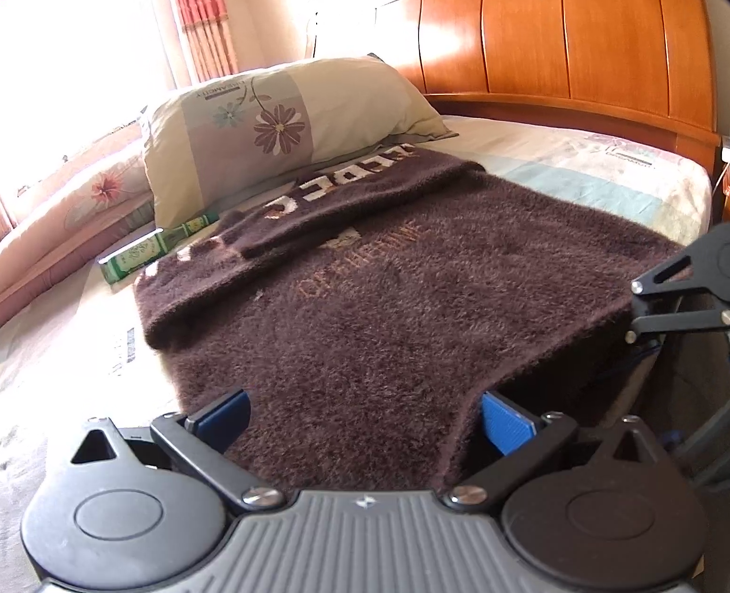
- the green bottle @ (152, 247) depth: 52 cm
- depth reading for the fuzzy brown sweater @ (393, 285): 29 cm
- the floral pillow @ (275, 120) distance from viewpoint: 60 cm
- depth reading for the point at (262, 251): 36 cm
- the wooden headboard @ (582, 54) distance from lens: 54 cm
